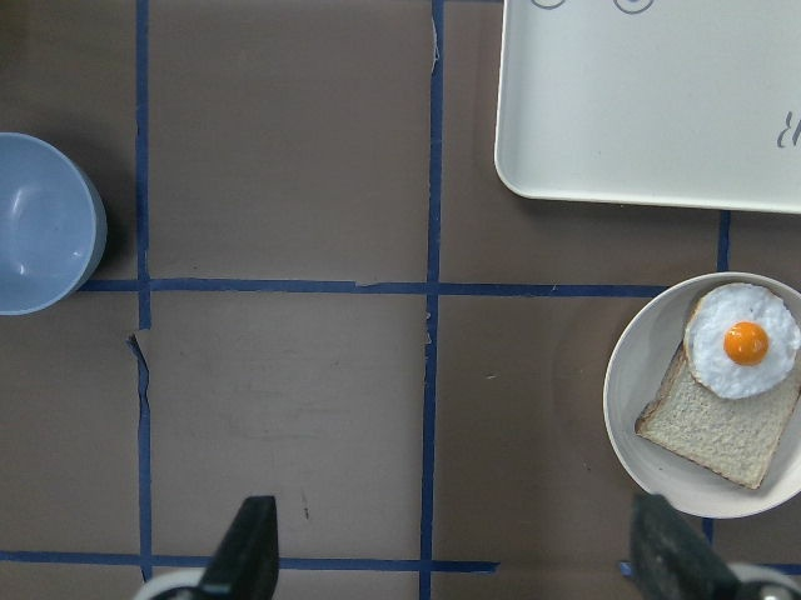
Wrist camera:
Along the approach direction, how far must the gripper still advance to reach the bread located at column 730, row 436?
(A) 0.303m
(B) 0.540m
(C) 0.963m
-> A
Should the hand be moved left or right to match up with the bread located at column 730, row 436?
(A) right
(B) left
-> A
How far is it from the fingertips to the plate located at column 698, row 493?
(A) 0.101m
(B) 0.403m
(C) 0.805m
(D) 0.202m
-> B
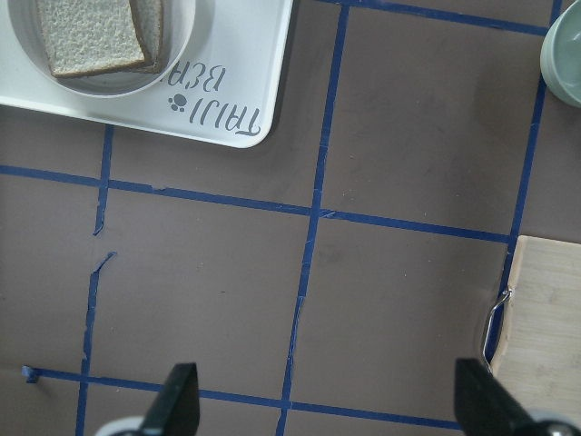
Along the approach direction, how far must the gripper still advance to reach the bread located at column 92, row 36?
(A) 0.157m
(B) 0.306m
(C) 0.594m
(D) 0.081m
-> B
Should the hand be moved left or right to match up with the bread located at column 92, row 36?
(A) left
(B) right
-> A
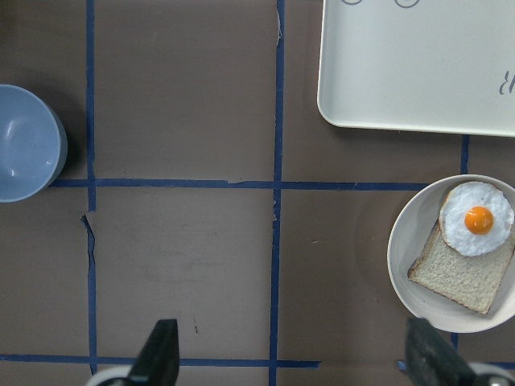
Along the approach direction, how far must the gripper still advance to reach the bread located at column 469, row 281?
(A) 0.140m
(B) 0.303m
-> B
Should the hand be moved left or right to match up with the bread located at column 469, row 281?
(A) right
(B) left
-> A
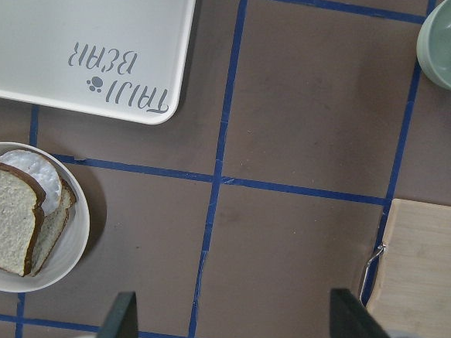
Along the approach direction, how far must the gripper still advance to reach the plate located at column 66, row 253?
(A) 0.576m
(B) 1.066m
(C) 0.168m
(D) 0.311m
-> D
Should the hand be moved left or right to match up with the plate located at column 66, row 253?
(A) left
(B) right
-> A
